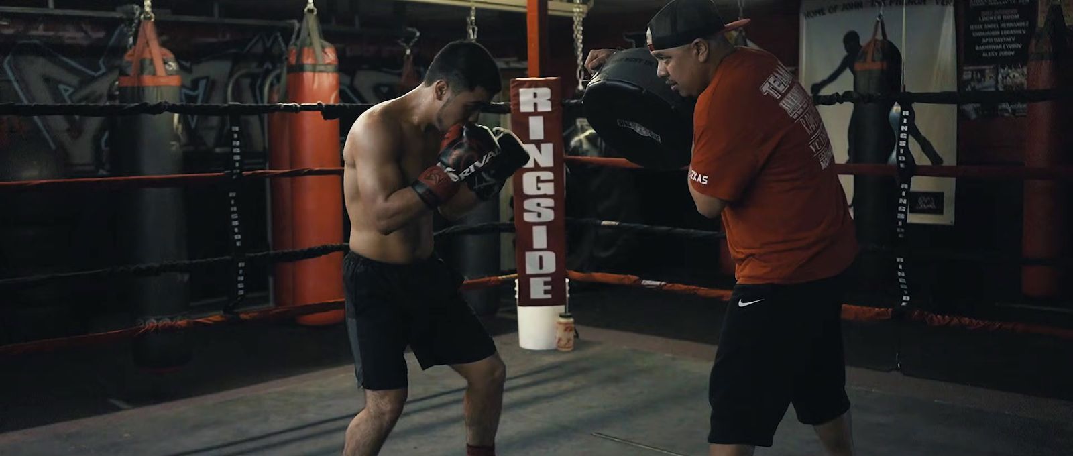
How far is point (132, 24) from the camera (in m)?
4.066
